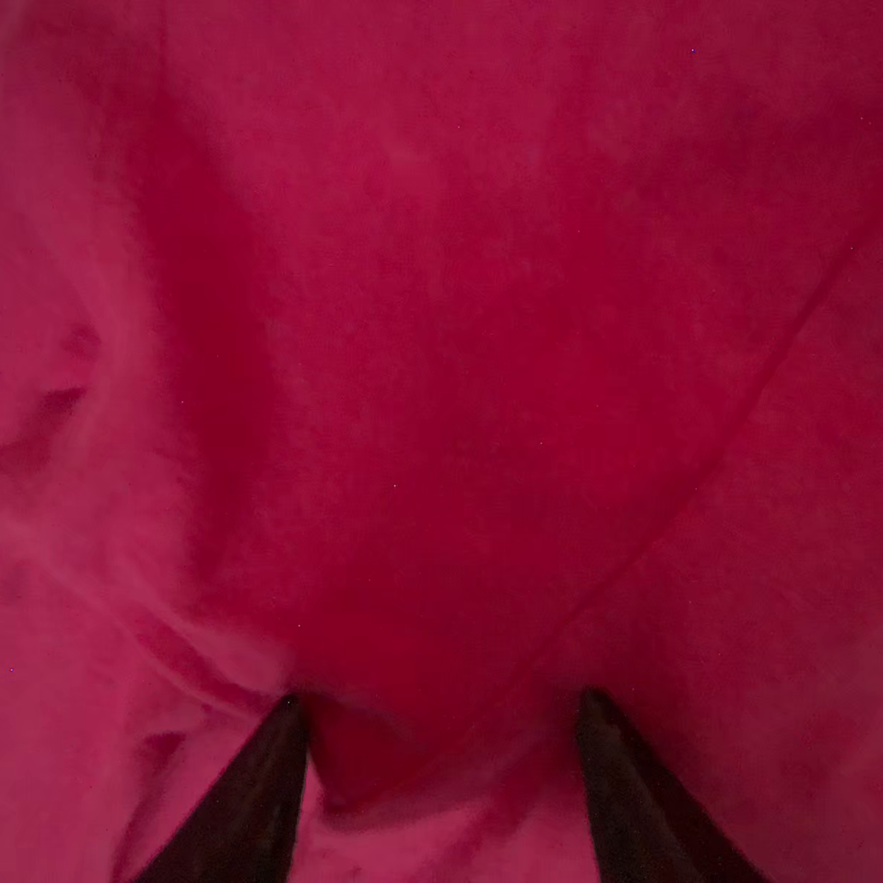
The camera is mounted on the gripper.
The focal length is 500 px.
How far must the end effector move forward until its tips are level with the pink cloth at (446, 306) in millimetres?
25 mm
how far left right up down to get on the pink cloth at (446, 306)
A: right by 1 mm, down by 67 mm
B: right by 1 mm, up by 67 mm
B
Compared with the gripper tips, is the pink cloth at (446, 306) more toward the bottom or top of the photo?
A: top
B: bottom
A
